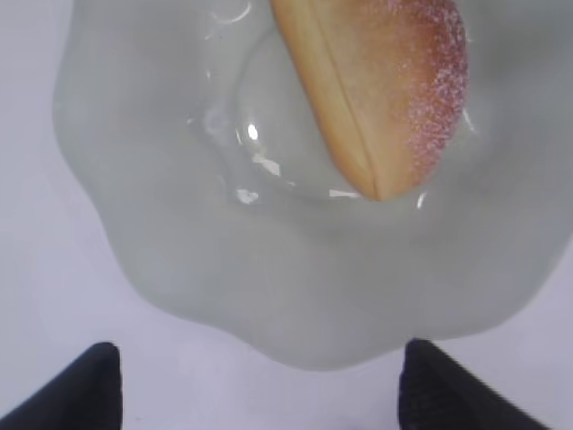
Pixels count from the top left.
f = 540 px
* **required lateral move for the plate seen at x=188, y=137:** Left.
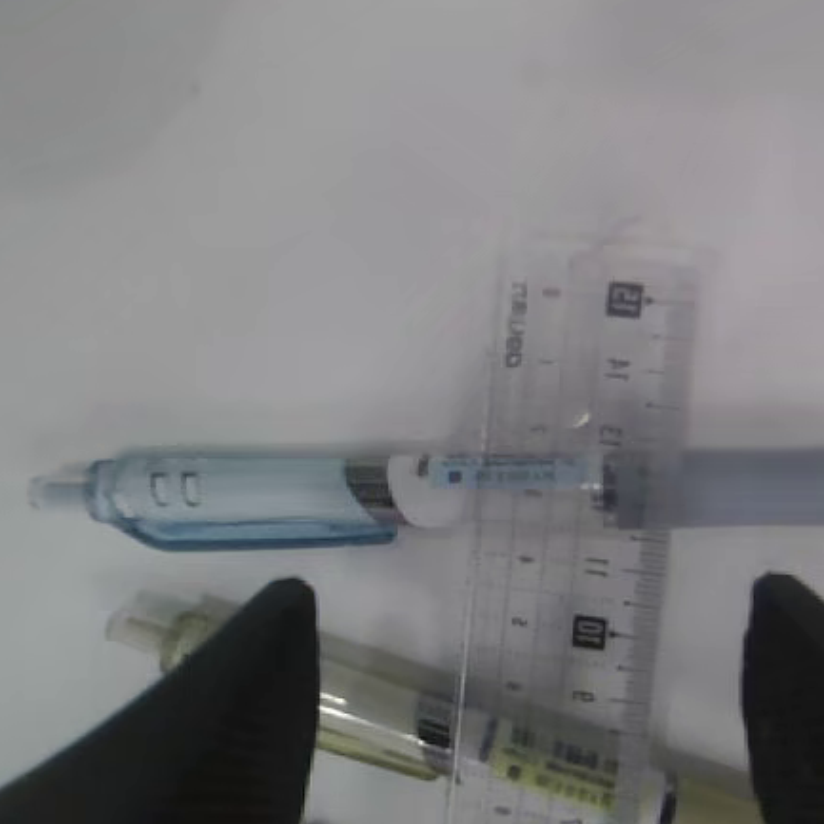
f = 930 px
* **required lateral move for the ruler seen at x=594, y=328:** Right.
